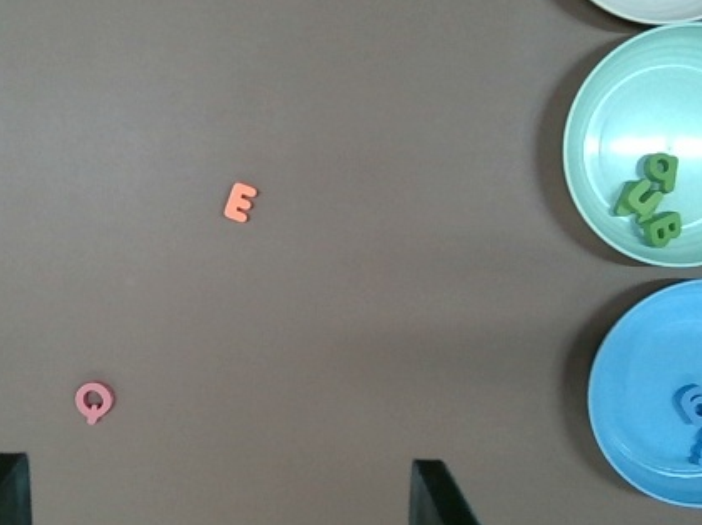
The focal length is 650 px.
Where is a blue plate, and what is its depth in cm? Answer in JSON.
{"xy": [692, 370], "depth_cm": 55.6}
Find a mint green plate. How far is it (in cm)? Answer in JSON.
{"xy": [696, 92], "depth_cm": 53.7}
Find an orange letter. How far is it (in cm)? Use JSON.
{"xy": [244, 192], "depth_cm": 55.9}
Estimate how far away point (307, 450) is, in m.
0.581
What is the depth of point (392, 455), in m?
0.578
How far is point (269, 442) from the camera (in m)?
0.582
